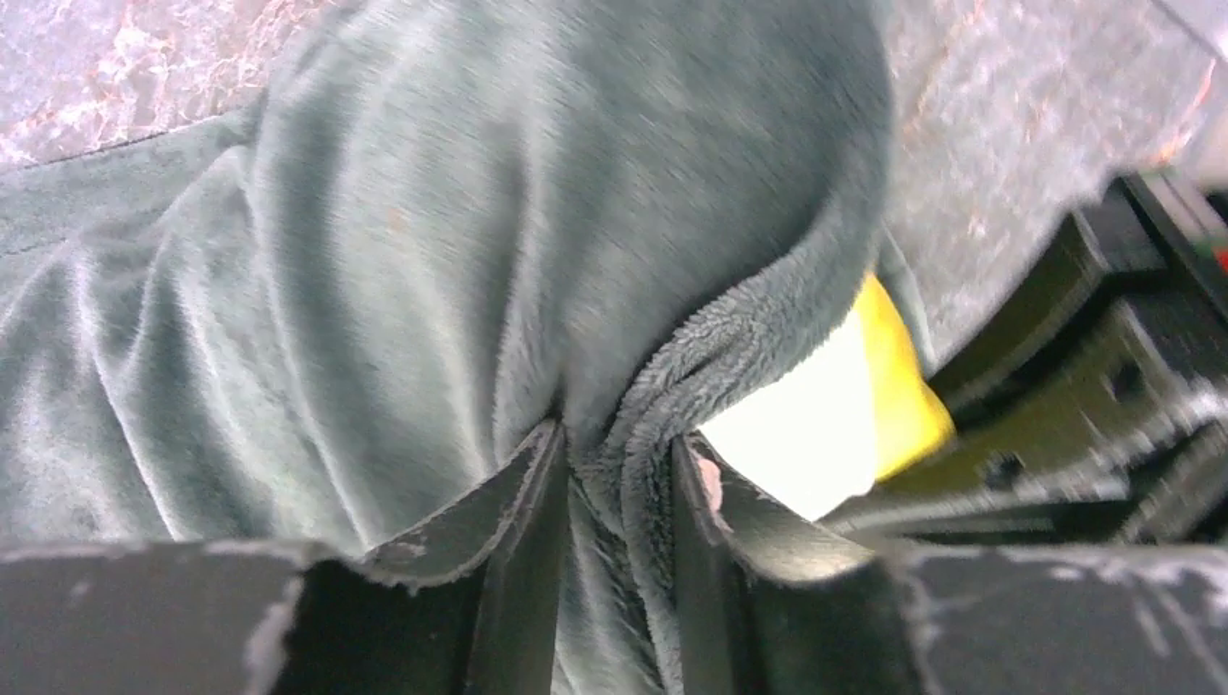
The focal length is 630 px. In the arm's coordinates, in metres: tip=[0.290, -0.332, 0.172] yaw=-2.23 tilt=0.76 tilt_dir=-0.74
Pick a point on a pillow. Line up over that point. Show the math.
Pillow: at (789, 420)
Where the gripper would land: (615, 427)
Offset right in the picture ≈ 0.038 m
Offset up in the picture ≈ 0.003 m
Picture right, in the arm's axes = (cos(yaw), sin(yaw)) = (cos(-2.23), sin(-2.23)) = (-0.612, -0.790)
Picture up, in the arm's axes = (-sin(yaw), cos(yaw)) = (0.790, -0.612)
Move = offset right × picture right + offset up × picture up = 0.038 × (-0.612, -0.790) + 0.003 × (0.790, -0.612) = (-0.021, -0.032) m
Goal = tip + move = (0.290, -0.332) + (-0.021, -0.032) = (0.269, -0.364) m
Distance to move = √((-0.021)² + (-0.032)²) = 0.038 m
Lined up before the move (within 0.02 m)? 0.038 ≥ 0.02, so no
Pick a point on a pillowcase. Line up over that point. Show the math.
Pillowcase: at (436, 261)
Where the gripper would land: (615, 427)
Offset right in the picture ≈ -0.042 m
Offset up in the picture ≈ 0.040 m
Picture right, in the arm's axes = (cos(yaw), sin(yaw)) = (cos(-2.23), sin(-2.23)) = (-0.612, -0.790)
Picture up, in the arm's axes = (-sin(yaw), cos(yaw)) = (0.790, -0.612)
Move = offset right × picture right + offset up × picture up = -0.042 × (-0.612, -0.790) + 0.040 × (0.790, -0.612) = (0.057, 0.009) m
Goal = tip + move = (0.290, -0.332) + (0.057, 0.009) = (0.347, -0.323) m
Distance to move = √(0.057² + 0.009²) = 0.058 m
Lined up before the move (within 0.02 m)? 0.058 ≥ 0.02, so no
